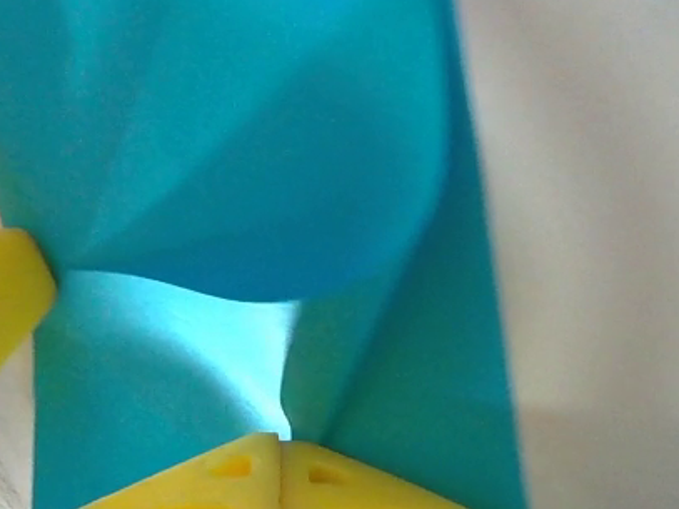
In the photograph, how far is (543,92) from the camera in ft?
0.204

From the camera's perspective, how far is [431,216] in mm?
71

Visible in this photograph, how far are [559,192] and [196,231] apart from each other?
0.164ft

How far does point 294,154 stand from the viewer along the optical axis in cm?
7.9

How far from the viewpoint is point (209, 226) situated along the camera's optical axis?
90 millimetres

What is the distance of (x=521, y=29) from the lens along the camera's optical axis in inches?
2.43

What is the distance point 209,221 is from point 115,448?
55 millimetres

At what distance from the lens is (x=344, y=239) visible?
3.07 inches

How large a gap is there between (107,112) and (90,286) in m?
0.032

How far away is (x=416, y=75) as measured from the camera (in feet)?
0.223

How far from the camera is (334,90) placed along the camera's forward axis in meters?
0.073

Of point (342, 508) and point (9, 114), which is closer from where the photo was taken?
point (342, 508)

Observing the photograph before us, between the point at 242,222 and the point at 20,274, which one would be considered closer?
the point at 242,222

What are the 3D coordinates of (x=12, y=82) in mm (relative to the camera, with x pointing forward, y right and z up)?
(110, -58, 30)

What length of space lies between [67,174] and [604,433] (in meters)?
0.088

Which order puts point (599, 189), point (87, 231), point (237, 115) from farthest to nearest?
point (87, 231) → point (237, 115) → point (599, 189)

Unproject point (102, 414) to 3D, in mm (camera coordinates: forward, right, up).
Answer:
(120, -44, -30)

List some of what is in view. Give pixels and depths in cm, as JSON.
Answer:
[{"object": "paper", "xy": [214, 65], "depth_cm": 8.3}]
